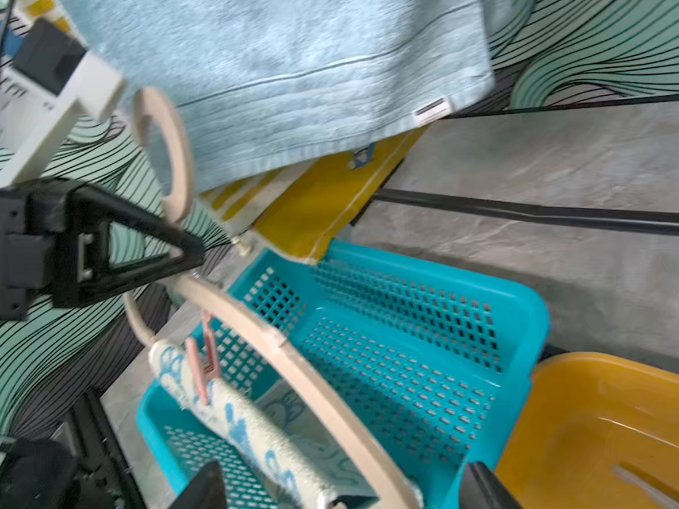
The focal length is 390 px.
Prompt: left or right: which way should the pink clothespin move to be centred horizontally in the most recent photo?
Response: right

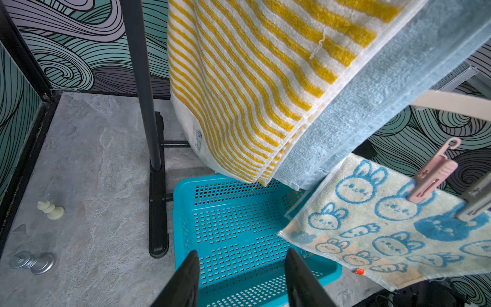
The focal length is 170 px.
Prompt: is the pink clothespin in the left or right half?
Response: right

